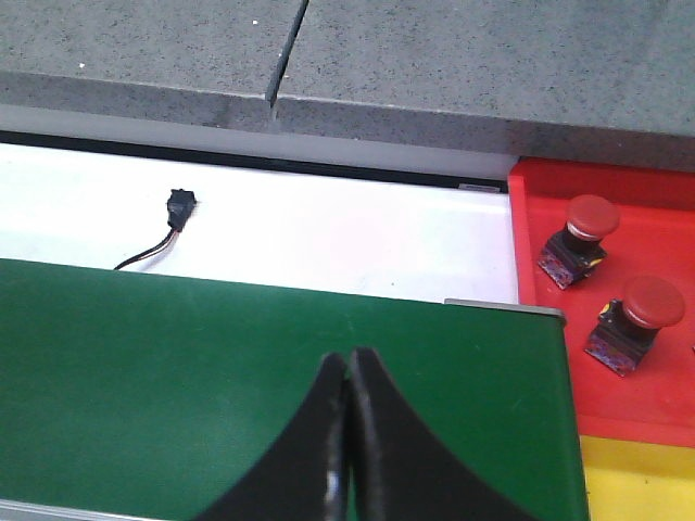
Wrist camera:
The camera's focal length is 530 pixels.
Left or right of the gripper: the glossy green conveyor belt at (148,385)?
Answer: From what I can see, left.
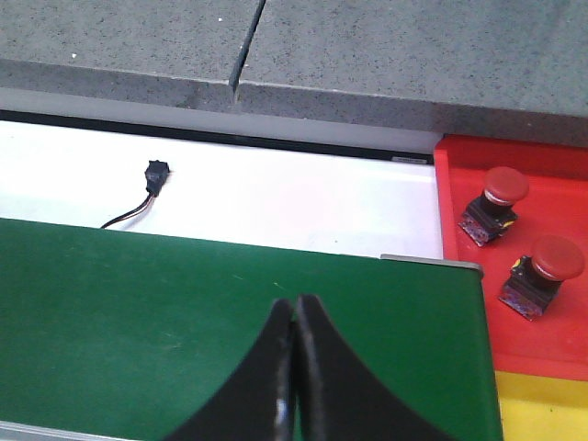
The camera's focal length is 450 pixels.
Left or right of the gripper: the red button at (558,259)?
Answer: From what I can see, right.
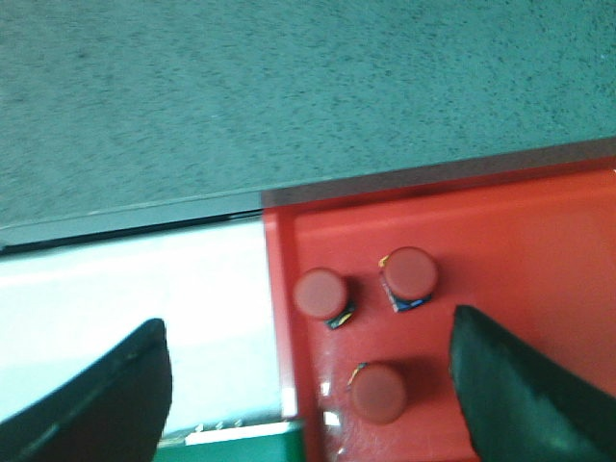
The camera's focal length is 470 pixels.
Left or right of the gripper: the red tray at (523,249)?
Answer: From what I can see, right.
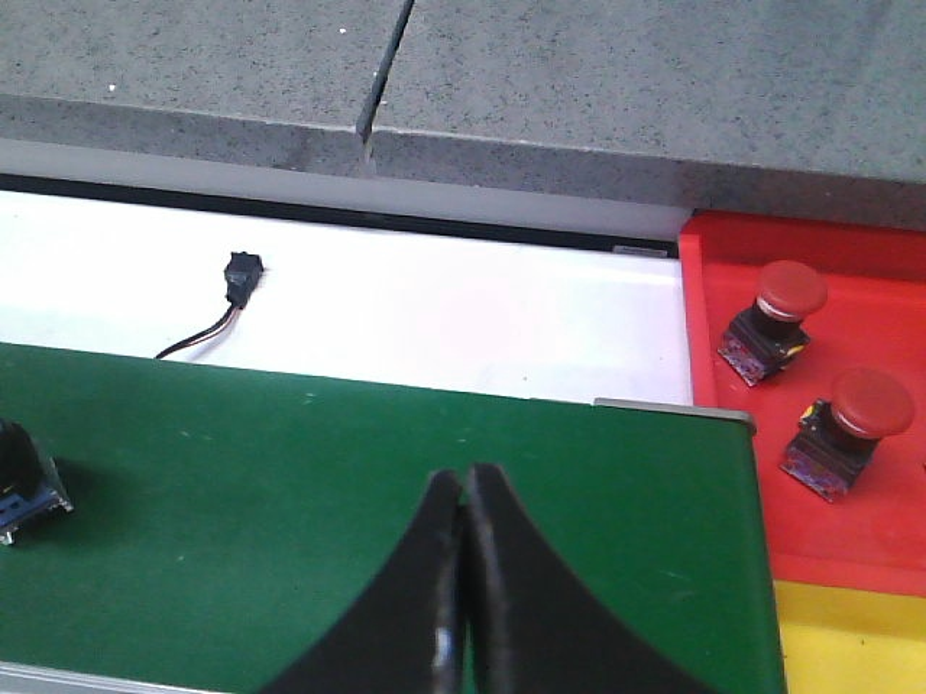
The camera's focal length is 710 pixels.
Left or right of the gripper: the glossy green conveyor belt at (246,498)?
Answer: From what I can see, left.
